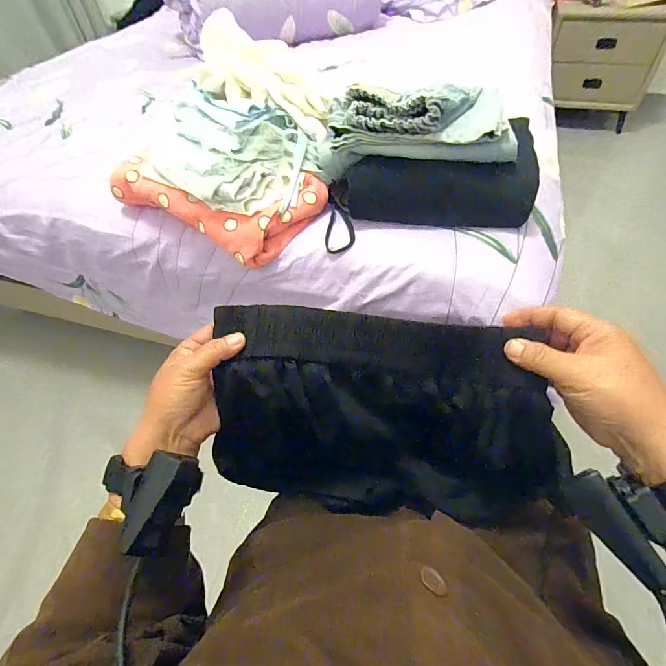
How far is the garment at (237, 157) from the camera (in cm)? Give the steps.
Opposite edges: (174, 102), (326, 182)
Physical size: about 28.2 cm
Apparent size = sqrt((326 - 174)^2 + (182 - 102)^2) = 172 px
Focal length: about 390 px
Distance = focal length * physical size / apparent size = 390 * 28.2 / 172 = 63.9 cm
